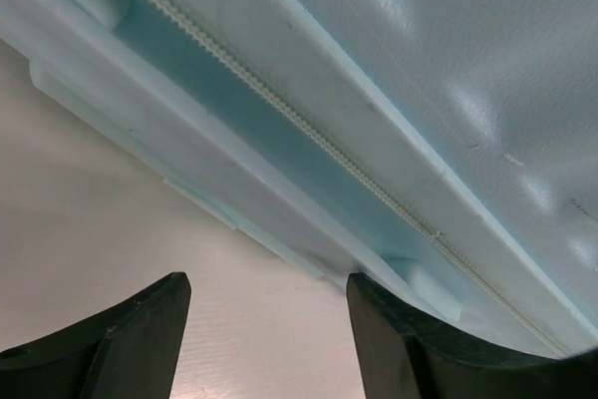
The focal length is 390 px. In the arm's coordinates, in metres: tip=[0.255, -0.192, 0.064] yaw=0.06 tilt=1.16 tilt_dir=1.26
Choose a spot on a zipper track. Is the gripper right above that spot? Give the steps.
Zipper track: pixel (286, 109)
Going straight down, the gripper lands at: (194, 282)
Error right in the picture ≈ -0.030 m (measured in the arm's xy plane; from this camera angle, the point appears right of the landing spot)
Error up in the picture ≈ 0.041 m
Picture right, in the arm's axes = (cos(yaw), sin(yaw)) = (cos(0.06), sin(0.06)) = (0.998, 0.060)
Picture up, in the arm's axes = (-sin(yaw), cos(yaw)) = (-0.060, 0.998)
Move = error right × picture right + error up × picture up = -0.030 × (0.998, 0.060) + 0.041 × (-0.060, 0.998) = (-0.032, 0.039) m
Target = tip + move = (0.255, -0.192) + (-0.032, 0.039) = (0.223, -0.153) m
Distance to move = √((-0.032)² + 0.039²) = 0.050 m
Lined up (within 0.02 m)? 0.050 ≥ 0.02, so no
